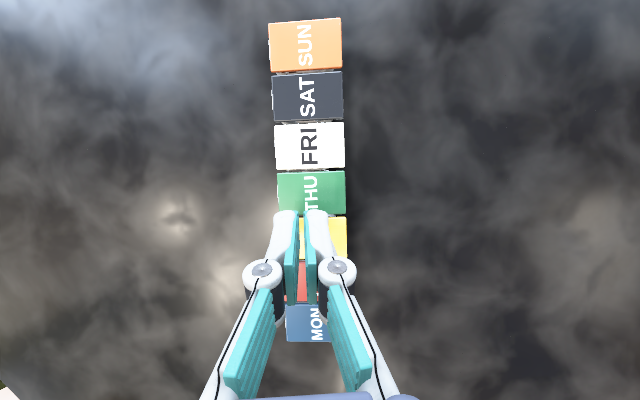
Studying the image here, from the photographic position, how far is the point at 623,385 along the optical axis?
0.193 meters

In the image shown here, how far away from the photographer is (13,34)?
19.2 centimetres

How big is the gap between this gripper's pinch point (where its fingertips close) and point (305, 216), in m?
0.014

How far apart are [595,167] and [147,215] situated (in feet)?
1.073

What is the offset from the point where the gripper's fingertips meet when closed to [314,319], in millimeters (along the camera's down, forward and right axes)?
(59, 42, 6)

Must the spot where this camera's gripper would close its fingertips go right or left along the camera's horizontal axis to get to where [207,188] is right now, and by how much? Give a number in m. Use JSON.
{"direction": "left", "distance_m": 0.076}

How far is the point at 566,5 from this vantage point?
0.540 feet

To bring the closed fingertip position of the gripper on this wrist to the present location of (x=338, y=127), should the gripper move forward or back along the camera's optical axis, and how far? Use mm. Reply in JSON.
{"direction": "forward", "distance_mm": 25}

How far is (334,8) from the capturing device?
174mm

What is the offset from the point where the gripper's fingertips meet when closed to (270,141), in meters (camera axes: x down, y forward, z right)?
(-0.066, 0.055, -0.027)

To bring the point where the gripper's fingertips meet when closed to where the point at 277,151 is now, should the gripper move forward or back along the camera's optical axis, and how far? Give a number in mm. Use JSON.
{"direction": "forward", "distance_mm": 30}

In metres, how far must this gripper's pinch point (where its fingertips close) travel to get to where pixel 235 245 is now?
0.088

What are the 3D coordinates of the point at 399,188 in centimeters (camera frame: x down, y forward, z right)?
(-0.8, 18.6, 5.8)

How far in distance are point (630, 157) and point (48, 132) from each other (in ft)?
1.384

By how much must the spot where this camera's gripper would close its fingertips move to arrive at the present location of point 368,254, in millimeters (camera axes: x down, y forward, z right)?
(19, 60, 46)

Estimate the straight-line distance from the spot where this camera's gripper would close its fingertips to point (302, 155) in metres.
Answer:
0.058

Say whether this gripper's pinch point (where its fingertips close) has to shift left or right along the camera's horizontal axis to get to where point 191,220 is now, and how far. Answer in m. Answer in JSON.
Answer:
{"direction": "left", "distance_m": 0.091}

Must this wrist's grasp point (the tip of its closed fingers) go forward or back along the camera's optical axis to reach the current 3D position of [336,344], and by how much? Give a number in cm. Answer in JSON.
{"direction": "back", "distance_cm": 4.6}

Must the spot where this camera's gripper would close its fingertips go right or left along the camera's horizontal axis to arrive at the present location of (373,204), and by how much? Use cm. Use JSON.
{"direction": "right", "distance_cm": 4.9}

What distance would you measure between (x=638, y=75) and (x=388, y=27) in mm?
164
